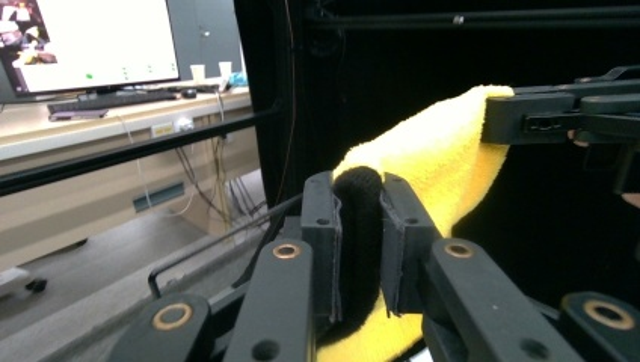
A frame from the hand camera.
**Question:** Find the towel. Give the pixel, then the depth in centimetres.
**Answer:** (423,162), 13.5 centimeters

